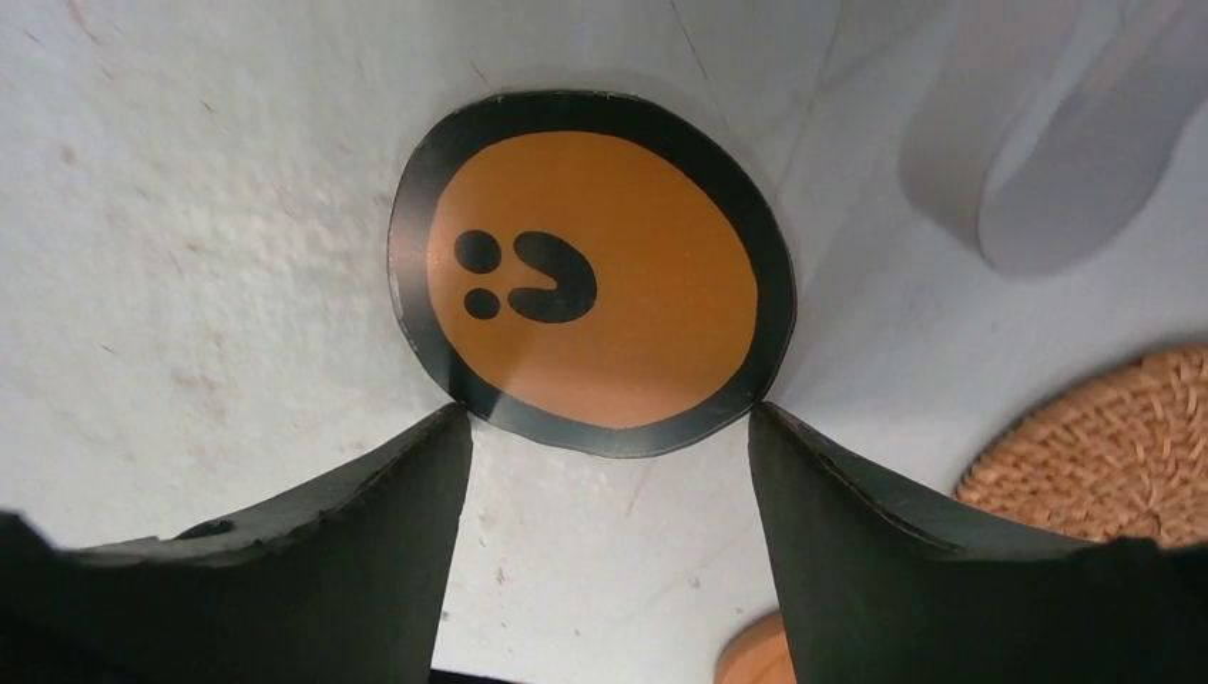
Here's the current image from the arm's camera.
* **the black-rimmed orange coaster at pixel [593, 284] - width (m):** 0.084
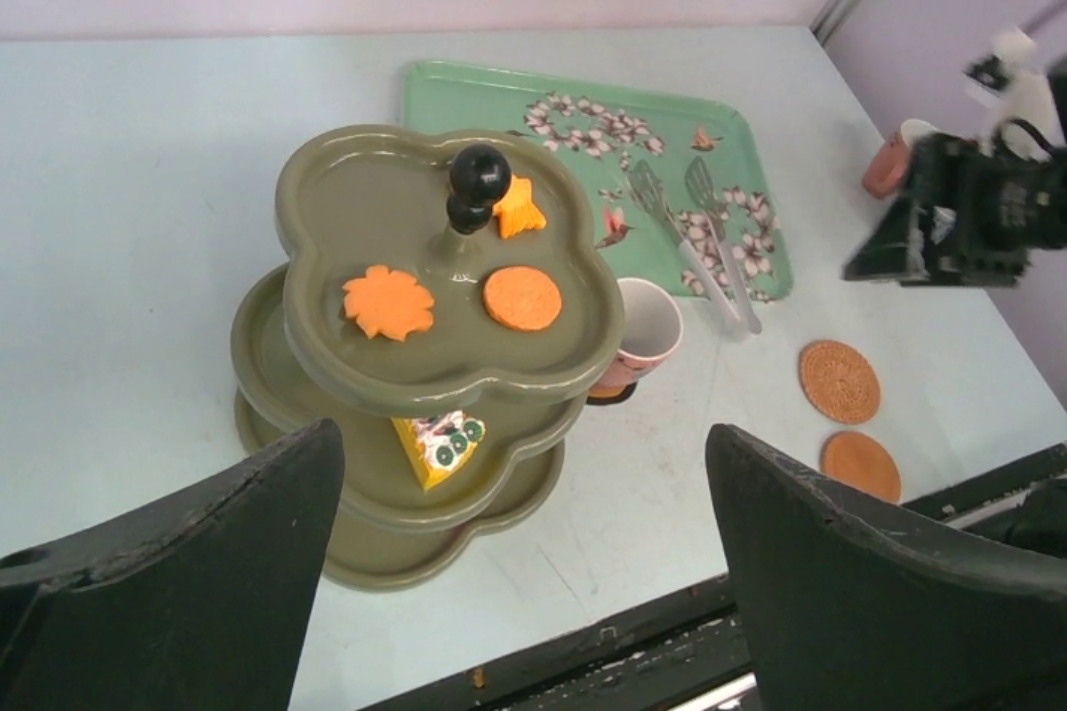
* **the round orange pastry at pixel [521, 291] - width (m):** 0.043
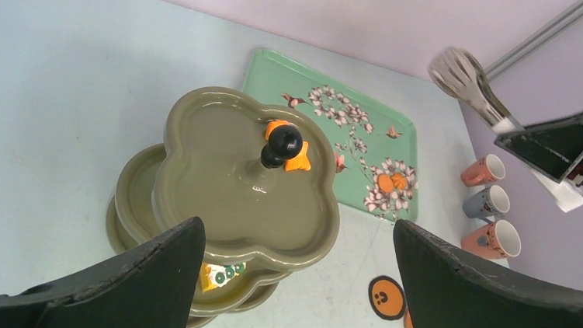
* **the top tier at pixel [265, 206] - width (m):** 0.175
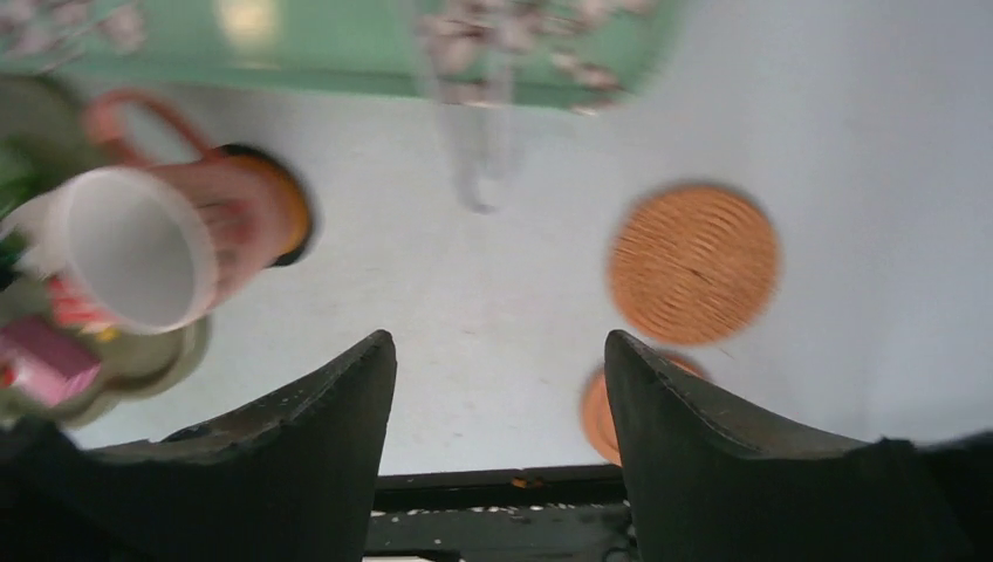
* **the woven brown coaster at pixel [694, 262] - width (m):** 0.097
